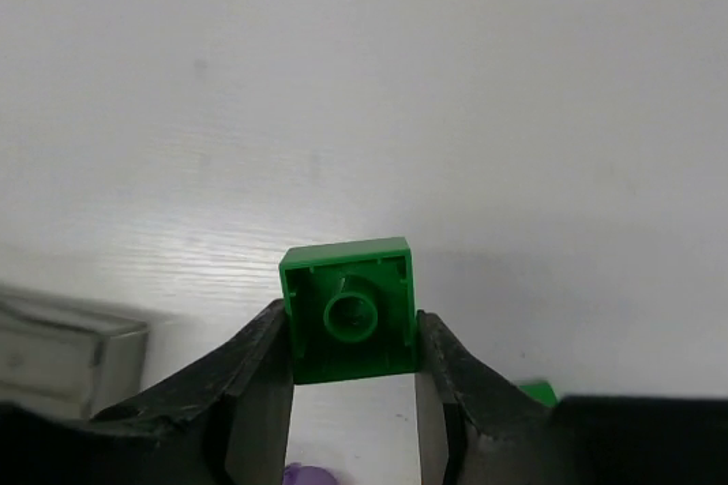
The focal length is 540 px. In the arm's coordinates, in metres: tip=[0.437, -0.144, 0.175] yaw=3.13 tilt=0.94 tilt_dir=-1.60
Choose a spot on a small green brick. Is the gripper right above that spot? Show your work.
Small green brick: at (348, 292)
Where the gripper would land: (355, 319)
Offset right in the image ≈ -0.002 m
Offset up in the image ≈ 0.007 m
Image right, in the arm's axes = (cos(yaw), sin(yaw)) = (cos(3.13), sin(3.13)) = (-1.000, 0.012)
Image up, in the arm's axes = (-sin(yaw), cos(yaw)) = (-0.012, -1.000)
Move = offset right · image right + offset up · image up = -0.002 · (-1.000, 0.012) + 0.007 · (-0.012, -1.000) = (0.002, -0.007) m
Goal = tip + move = (0.437, -0.144) + (0.002, -0.007) = (0.439, -0.151) m
Distance to move = √(0.002² + (-0.007)²) = 0.007 m
Lined up (within 0.02 m)? 0.007 < 0.02, so yes
